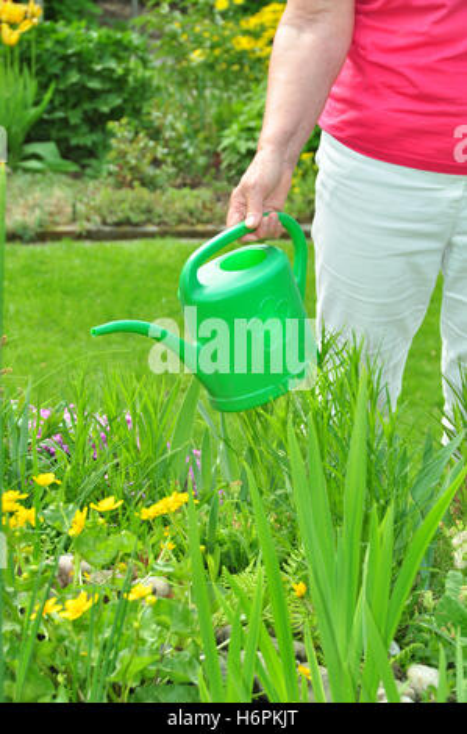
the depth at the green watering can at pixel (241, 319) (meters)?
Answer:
Around 1.971 meters.
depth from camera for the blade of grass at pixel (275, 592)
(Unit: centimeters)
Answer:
Looks like 157.4 centimeters.
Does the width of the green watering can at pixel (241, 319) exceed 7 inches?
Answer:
Yes
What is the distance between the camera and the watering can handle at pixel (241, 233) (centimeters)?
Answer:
200.8 centimeters or so.
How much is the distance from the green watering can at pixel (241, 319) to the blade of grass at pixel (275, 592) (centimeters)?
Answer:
About 50.7 centimeters, straight-line.
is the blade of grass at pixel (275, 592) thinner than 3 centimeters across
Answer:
Yes
